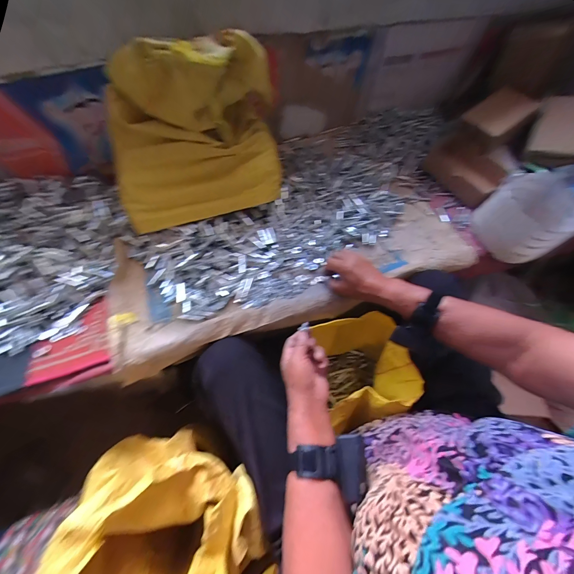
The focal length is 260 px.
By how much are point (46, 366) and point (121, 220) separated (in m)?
0.325

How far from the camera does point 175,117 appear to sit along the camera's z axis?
48.5 cm

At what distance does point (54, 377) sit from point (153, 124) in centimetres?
49.2

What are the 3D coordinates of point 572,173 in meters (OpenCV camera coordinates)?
(0.764, -0.304, 0.707)

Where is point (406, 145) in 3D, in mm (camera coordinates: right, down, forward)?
(373, -441, 821)

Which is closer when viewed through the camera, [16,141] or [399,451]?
[399,451]

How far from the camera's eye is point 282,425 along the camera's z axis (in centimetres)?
41.9

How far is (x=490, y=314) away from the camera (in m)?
0.383

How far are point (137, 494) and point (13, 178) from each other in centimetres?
76.7

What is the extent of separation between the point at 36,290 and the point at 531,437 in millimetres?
768

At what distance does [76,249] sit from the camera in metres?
0.538

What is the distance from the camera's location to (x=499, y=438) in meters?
0.268

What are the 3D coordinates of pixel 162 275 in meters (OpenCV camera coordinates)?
(-0.262, -0.024, 0.553)

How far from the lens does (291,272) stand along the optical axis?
55.9 centimetres

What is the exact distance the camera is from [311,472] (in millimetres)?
321

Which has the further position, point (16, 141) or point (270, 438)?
point (16, 141)

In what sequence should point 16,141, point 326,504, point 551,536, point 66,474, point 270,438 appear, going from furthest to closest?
point 66,474 → point 16,141 → point 270,438 → point 326,504 → point 551,536

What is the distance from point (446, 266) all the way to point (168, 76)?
637mm

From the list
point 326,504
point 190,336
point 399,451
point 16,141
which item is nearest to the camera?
point 326,504

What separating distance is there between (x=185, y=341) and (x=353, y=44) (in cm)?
89.1

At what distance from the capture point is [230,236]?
1.955 ft

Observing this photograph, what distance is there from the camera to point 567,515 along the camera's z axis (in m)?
0.173
